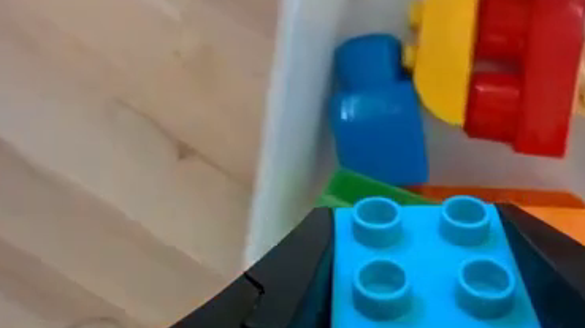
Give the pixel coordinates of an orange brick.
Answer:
[538,209]

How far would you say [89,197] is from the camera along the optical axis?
10.33 inches

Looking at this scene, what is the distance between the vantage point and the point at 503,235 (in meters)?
0.09

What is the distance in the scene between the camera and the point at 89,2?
24.8cm

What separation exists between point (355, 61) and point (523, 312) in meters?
0.13

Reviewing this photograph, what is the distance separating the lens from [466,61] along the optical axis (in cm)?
17.7

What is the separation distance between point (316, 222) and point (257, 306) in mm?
32

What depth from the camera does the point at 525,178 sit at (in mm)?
210

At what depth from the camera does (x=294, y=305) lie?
0.222 ft

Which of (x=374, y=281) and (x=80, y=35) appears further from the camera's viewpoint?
(x=80, y=35)

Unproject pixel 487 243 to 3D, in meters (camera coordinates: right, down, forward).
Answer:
(0.034, 0.014, 0.087)

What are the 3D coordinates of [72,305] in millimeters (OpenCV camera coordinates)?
(-106, 69, 274)

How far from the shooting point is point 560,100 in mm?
170

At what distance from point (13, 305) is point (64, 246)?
1.67 inches

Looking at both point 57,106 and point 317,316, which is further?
point 57,106

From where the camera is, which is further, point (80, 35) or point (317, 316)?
point (80, 35)

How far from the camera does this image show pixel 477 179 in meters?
0.21

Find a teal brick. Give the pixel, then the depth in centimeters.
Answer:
(433, 279), 8.1 centimeters

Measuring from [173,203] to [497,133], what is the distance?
15.0 cm

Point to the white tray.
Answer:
[294, 105]
